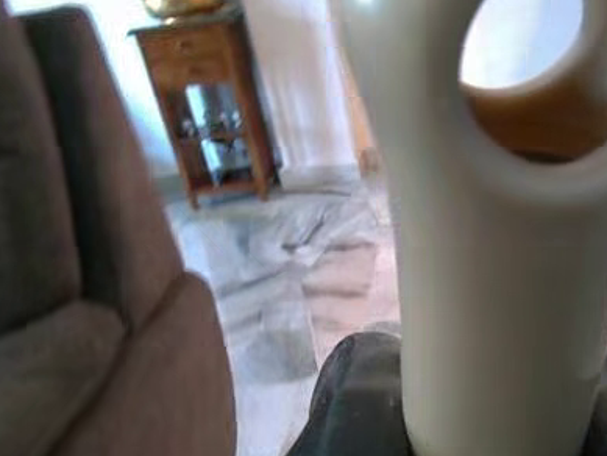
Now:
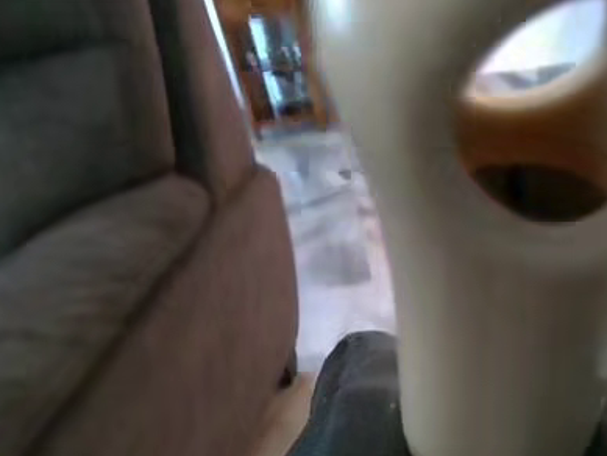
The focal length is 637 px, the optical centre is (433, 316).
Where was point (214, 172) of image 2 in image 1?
[130, 293]
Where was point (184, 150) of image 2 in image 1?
[93, 272]
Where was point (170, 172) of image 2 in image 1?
[75, 300]
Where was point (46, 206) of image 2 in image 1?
out of view
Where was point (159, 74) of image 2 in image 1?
[61, 186]
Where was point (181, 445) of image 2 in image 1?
out of view
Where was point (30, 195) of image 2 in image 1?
out of view
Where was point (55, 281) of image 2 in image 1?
out of view
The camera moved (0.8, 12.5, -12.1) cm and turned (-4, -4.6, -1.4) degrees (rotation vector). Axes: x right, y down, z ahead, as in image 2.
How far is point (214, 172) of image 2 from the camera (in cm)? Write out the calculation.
Match in image 1: (130, 293)
Lens distortion: small
With the camera's turn undone = (130, 293) rotated by (4, 4.6, 1.4) degrees = (190, 243)
Disparity in y = 243 - 172 = 71 px
Pixels from centre = 243 - 316 = -73 px
Depth = (focal length * move down - pixels from centre * move ahead) / disparity = (637 * 12.5 - (-73) * (-12.1)) / 71 = (7962.5 - 883.3) / 71 = 7079.2 / 71 = 99.7 cm
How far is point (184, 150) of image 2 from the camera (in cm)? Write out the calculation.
Match in image 1: (93, 272)
Lens distortion: small
With the camera's turn undone = (93, 272) rotated by (4, 4.6, 1.4) degrees = (156, 222)
Disparity in y = 222 - 150 = 72 px
Pixels from centre = 222 - 316 = -94 px
Depth = (focal length * move down - pixels from centre * move ahead) / disparity = (637 * 12.5 - (-94) * (-12.1)) / 72 = (7962.5 - 1137.4) / 72 = 6825.1 / 72 = 94.8 cm
